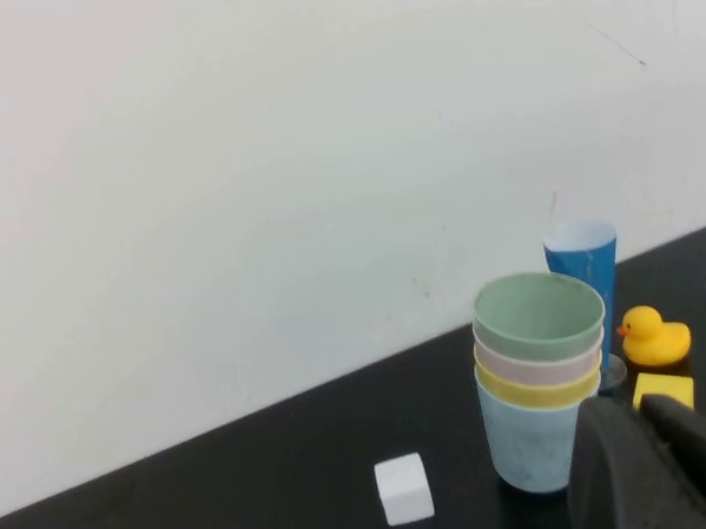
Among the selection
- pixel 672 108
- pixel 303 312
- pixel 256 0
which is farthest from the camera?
pixel 672 108

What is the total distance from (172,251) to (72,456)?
0.202 m

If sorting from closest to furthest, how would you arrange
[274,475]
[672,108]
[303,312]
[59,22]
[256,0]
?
1. [59,22]
2. [256,0]
3. [274,475]
4. [303,312]
5. [672,108]

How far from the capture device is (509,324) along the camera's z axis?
493 millimetres

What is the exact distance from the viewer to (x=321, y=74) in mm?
574

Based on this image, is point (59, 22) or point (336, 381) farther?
point (336, 381)

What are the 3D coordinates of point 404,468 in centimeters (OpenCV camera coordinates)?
(3.7, 14.7, 51.7)

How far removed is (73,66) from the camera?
0.506 m

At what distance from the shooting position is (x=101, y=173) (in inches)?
21.28

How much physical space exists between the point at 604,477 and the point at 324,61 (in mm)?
514

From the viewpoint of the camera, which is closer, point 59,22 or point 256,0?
point 59,22

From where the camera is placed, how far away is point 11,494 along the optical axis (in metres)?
0.611

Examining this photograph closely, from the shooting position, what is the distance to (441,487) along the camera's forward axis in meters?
0.529

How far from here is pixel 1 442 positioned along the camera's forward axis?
591mm

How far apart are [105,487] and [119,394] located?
0.082 meters

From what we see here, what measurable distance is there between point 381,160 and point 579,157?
213mm

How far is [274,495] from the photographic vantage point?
1.842 ft

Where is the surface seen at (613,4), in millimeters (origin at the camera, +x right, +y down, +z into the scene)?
(236, -236, 654)

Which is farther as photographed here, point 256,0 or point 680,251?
point 680,251

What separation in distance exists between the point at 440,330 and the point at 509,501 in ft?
0.794

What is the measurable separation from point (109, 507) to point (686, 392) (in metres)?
0.455

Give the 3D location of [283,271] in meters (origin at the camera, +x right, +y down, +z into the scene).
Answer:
(-0.061, 0.006, 0.629)

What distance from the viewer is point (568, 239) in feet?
1.878
